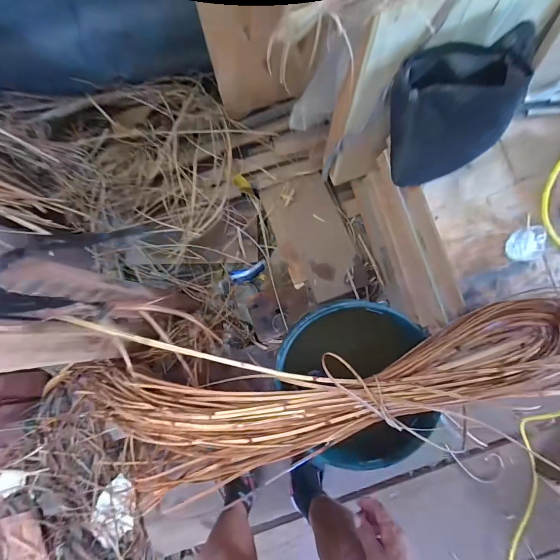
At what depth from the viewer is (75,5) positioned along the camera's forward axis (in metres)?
0.596

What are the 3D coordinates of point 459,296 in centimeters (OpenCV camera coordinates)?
(33.1, 3.1, 59.6)

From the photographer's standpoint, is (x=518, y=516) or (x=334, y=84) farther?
(x=518, y=516)

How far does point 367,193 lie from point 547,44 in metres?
0.410

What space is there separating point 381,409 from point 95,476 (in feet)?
3.371

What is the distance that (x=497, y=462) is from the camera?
913 millimetres

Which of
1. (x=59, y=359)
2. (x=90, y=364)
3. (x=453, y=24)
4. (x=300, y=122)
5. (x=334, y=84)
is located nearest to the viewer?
(x=453, y=24)

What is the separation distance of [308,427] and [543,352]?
0.392 metres

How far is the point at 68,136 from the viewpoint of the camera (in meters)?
0.843

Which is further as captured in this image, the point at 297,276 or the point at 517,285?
the point at 297,276

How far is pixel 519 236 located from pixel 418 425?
389mm

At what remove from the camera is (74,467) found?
1.050m

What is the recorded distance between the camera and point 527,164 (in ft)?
1.929

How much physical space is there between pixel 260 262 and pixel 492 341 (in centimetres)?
64.5

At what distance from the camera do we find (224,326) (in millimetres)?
1034

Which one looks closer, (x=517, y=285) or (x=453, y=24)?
(x=453, y=24)

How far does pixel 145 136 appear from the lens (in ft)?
2.763

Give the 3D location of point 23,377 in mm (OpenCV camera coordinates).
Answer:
(-792, 299, 997)

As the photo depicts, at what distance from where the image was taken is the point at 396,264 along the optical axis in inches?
32.06

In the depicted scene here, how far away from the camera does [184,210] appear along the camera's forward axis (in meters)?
0.853

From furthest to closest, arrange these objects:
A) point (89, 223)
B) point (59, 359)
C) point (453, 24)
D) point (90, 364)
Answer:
point (90, 364), point (89, 223), point (59, 359), point (453, 24)

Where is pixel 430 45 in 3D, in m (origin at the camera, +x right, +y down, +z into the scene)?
(0.213, -0.332, 0.459)

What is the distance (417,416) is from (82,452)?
3.436 feet
